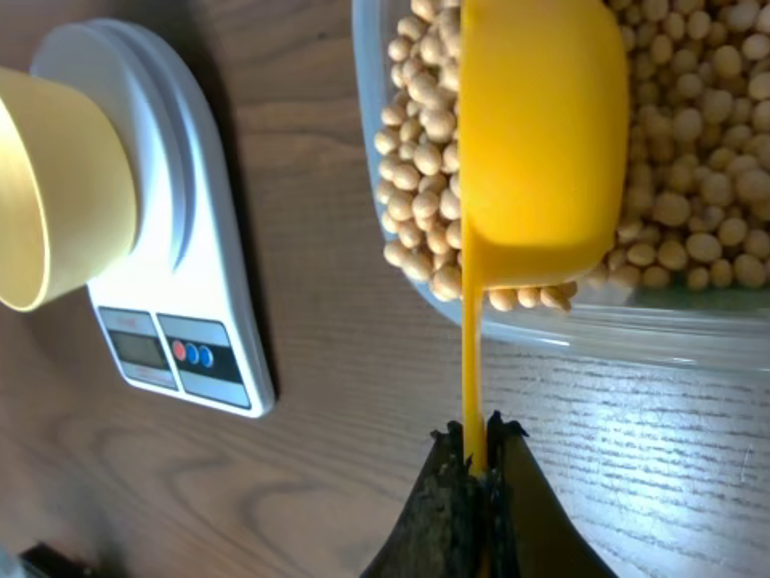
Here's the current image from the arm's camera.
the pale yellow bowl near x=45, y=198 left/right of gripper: Left.
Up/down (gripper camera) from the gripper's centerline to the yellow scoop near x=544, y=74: Up.
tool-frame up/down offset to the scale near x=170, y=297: 6 centimeters down.
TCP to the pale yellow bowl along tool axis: 14 centimeters.
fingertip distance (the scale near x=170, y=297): 26 centimeters.
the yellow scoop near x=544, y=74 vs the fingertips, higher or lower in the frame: Higher.
